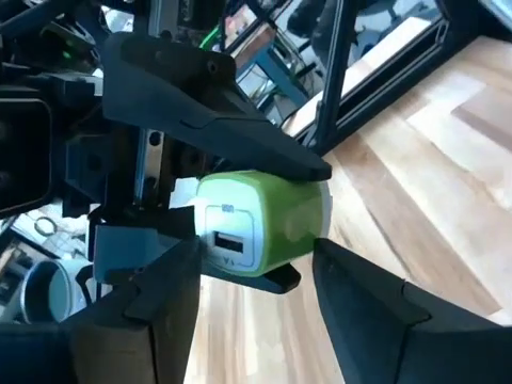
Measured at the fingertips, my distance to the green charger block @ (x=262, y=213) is 2.4 centimetres.
